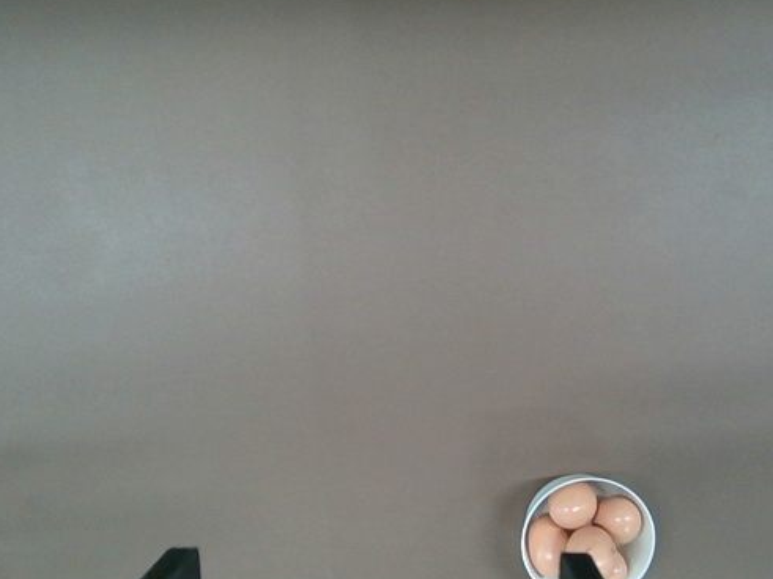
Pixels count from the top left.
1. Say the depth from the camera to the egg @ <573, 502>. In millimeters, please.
519 mm.
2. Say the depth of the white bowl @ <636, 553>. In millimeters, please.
535 mm.
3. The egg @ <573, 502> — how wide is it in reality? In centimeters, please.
4.4 cm.
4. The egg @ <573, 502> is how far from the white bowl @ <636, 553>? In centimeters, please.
8.0 cm.
